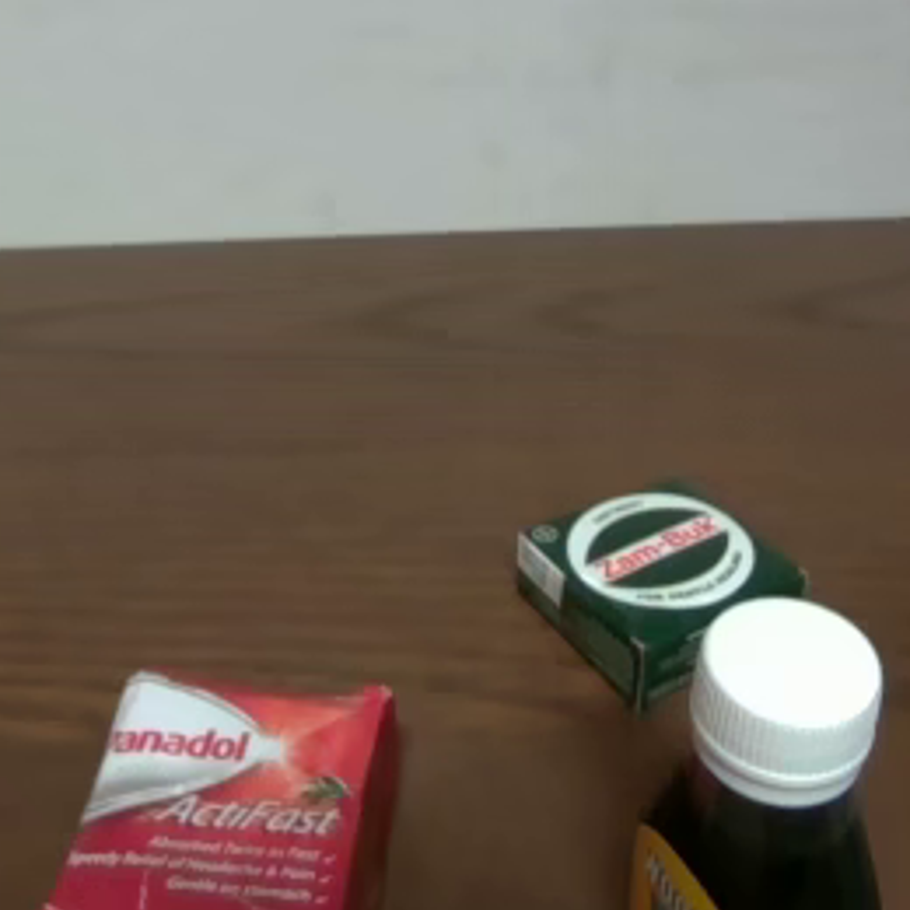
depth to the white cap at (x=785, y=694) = 18.1 centimeters
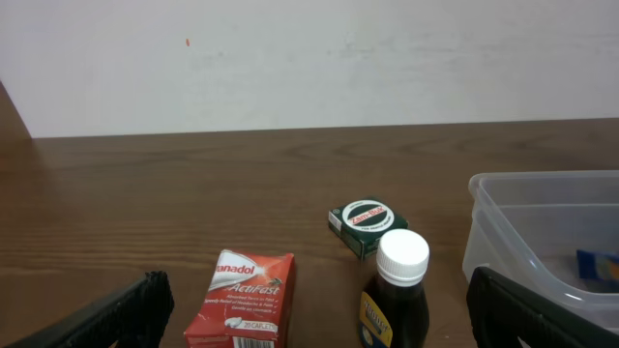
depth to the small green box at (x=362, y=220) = 34.1 centimeters
